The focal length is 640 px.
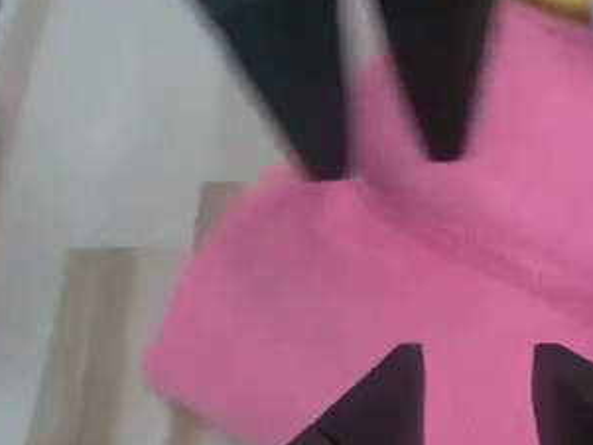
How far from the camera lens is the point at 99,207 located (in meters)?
0.25

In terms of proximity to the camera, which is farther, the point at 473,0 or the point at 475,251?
the point at 475,251

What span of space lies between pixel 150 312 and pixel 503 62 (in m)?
0.16

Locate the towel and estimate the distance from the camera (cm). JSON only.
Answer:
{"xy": [534, 272], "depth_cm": 20.6}

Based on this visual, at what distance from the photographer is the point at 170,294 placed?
225 millimetres

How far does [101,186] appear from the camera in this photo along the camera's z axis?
0.822 feet

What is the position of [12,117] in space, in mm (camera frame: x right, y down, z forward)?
(-107, -40, 272)

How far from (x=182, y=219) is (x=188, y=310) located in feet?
0.11

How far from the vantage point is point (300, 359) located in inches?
8.13

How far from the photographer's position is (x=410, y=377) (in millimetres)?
88

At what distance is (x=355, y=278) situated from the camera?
0.22m

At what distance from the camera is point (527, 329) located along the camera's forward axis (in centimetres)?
19.7

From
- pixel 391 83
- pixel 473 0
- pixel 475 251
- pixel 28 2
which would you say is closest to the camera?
pixel 473 0

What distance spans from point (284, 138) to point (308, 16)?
0.079 ft

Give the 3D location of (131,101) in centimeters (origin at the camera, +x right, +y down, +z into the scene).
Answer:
(-6.2, -4.7, 26.7)

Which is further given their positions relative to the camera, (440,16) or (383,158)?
(383,158)

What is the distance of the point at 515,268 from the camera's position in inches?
8.16

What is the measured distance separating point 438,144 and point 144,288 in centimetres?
12.1
